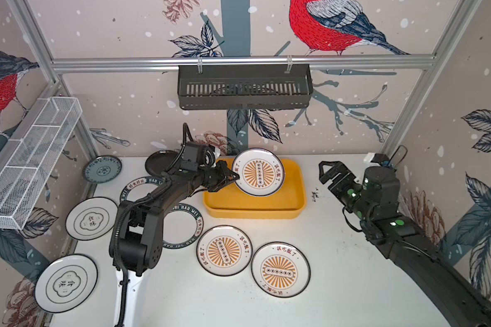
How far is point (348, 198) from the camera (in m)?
0.69
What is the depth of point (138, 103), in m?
1.08
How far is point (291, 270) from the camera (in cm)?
91.6
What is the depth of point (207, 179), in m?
0.89
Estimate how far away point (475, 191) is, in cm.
80.0
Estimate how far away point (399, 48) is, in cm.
93.4
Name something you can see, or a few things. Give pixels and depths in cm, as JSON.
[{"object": "horizontal aluminium rail", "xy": [198, 61], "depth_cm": 91.5}, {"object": "black hanging basket", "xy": [213, 89], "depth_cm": 107.1}, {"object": "small teal patterned plate", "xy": [103, 168], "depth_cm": 120.3}]
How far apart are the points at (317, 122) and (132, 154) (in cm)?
74.5
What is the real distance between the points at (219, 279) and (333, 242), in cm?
38.7
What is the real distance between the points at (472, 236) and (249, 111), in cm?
77.3
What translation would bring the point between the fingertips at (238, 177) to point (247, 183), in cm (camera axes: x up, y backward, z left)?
-1.9, 0.1, -2.7
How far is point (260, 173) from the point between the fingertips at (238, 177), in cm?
7.8
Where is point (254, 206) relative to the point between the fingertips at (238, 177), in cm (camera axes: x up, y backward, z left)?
-9.4, 0.9, -5.0
